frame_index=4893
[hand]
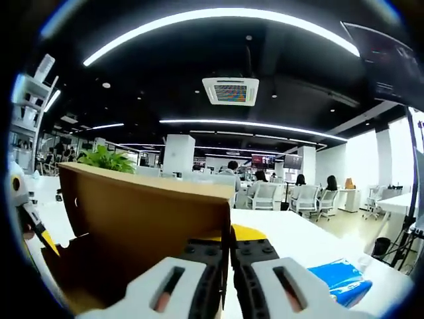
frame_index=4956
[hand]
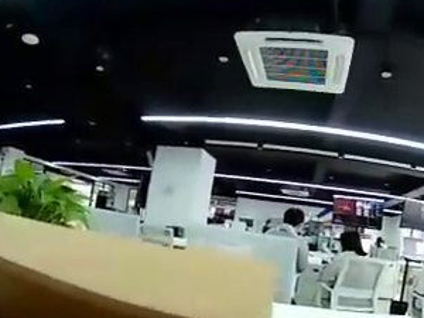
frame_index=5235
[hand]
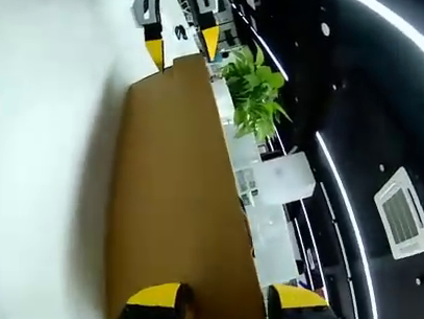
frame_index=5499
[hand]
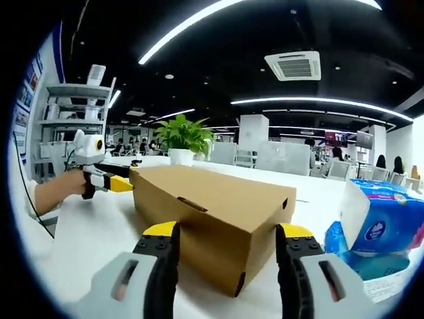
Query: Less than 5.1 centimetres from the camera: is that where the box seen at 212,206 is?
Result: No.
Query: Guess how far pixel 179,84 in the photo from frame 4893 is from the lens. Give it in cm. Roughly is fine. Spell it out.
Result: Two hundred forty-four centimetres.
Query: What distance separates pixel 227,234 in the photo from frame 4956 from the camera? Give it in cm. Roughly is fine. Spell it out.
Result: One hundred seventeen centimetres.
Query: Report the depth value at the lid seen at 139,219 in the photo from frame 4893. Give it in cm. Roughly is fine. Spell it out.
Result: Twelve centimetres.
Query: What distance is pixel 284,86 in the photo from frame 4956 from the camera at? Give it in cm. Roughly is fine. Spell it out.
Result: Two hundred ninety-three centimetres.
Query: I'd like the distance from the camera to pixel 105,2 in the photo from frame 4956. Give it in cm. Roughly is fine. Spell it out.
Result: Two hundred thirty-one centimetres.
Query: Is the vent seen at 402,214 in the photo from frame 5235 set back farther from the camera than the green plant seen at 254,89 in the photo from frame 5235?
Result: Yes.
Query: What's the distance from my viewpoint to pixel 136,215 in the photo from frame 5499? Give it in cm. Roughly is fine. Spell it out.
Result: Twenty-three centimetres.
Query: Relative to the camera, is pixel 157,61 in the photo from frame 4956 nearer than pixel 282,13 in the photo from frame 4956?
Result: No.
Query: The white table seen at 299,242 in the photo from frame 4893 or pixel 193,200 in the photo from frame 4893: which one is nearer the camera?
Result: Pixel 193,200 in the photo from frame 4893.
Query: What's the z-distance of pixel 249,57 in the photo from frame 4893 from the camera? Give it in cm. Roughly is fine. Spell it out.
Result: One hundred sixty-seven centimetres.
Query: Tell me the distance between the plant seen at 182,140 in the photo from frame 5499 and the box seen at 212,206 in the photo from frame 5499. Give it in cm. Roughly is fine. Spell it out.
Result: Seventy centimetres.
